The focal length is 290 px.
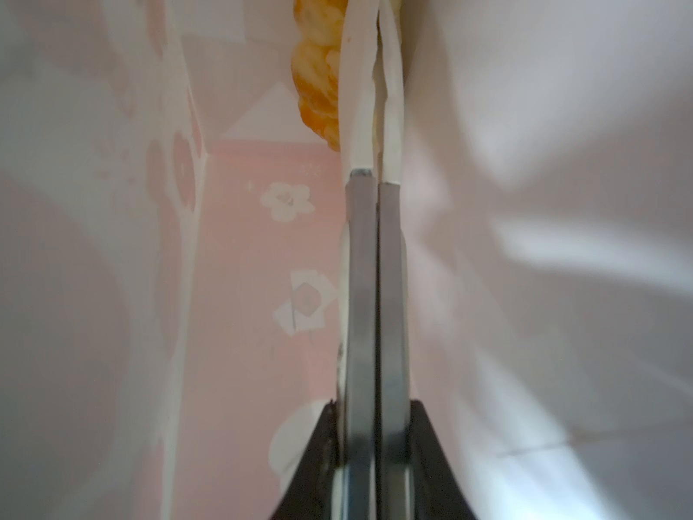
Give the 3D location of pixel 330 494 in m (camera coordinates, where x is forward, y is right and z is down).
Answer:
(0.063, -0.003, 0.046)

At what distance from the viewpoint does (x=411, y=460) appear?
0.068m

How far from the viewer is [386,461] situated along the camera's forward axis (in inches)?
2.78

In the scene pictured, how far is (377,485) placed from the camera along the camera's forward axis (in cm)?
6.8

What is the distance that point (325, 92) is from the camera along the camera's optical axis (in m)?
0.139

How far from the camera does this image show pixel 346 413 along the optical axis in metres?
0.076

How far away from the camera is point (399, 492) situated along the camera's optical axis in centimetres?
6.4

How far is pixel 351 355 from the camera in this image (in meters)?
0.078

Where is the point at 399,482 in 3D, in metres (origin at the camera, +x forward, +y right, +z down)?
(0.066, 0.012, 0.047)

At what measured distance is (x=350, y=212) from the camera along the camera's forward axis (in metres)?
0.086

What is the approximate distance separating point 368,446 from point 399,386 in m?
0.016

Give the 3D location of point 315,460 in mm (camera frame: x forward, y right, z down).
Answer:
(65, -6, 41)

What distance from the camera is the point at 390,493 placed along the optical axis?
0.208 feet
